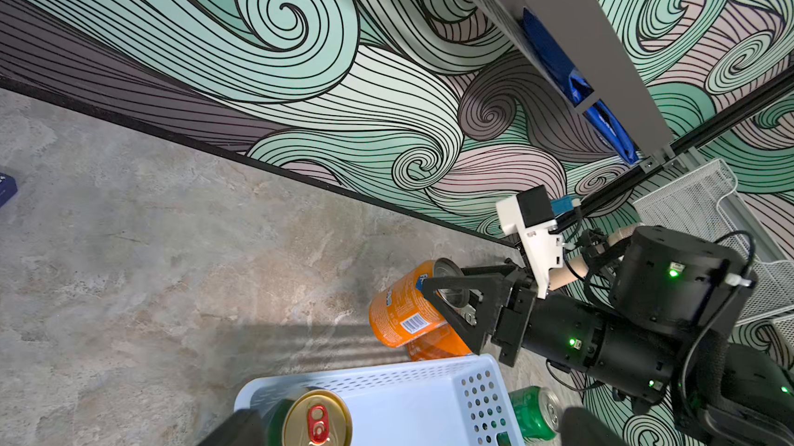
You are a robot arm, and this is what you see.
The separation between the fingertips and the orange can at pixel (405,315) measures 10.3 in.
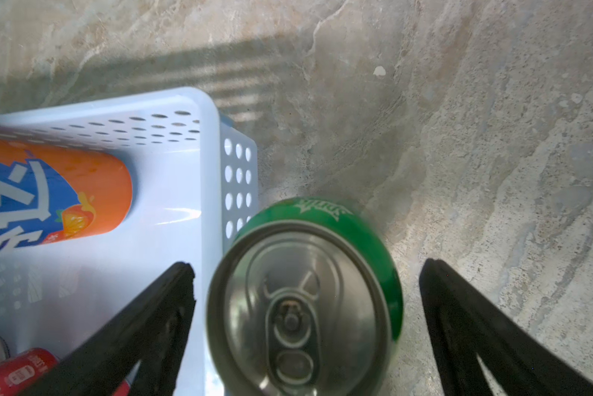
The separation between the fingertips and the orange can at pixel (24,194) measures 6.8 in.
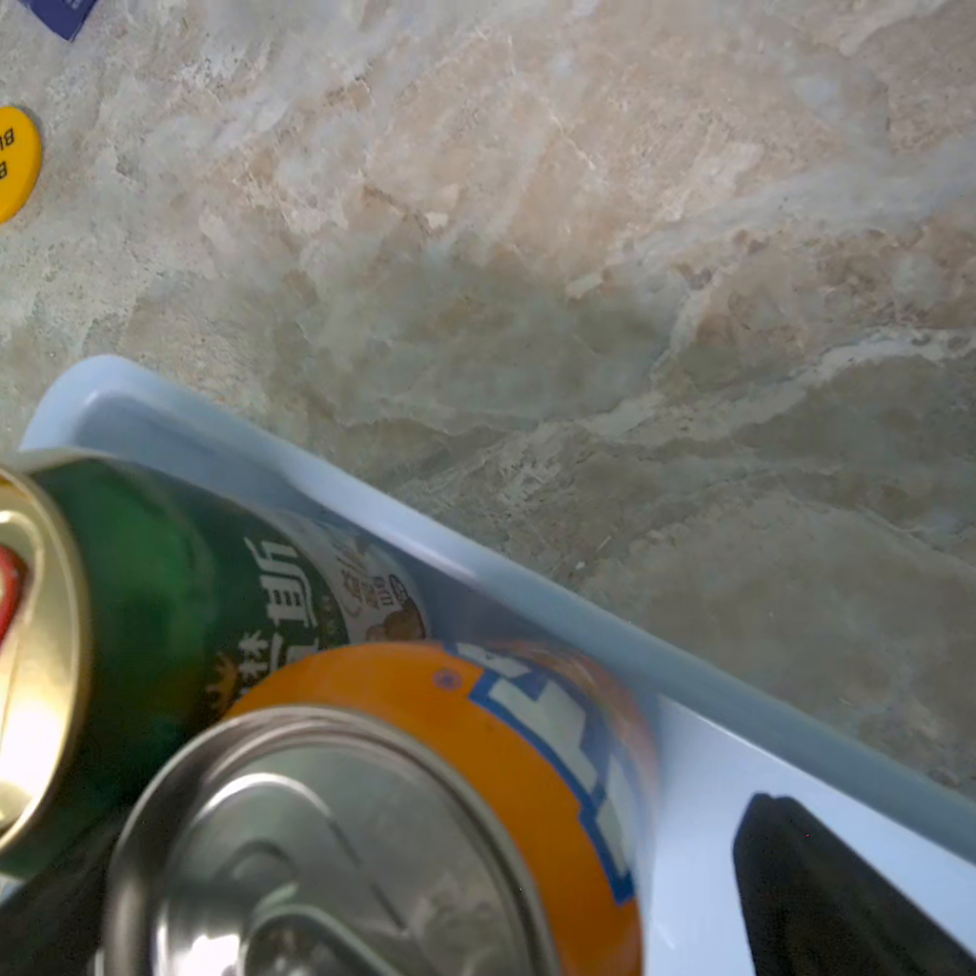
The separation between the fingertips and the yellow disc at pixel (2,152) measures 14.1 in.
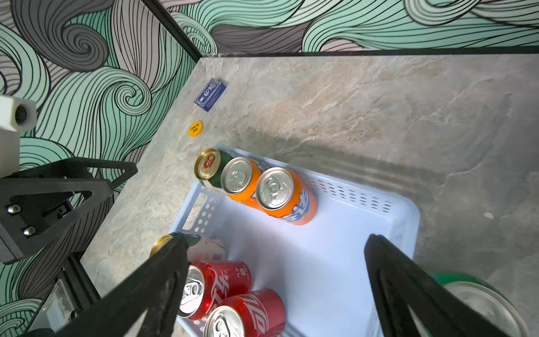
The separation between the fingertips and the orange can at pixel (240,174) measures 7.6 in.
